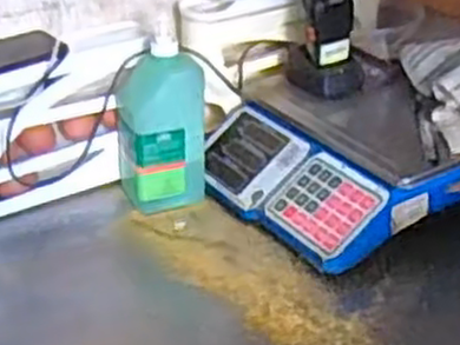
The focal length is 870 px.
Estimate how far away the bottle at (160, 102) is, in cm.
99.9
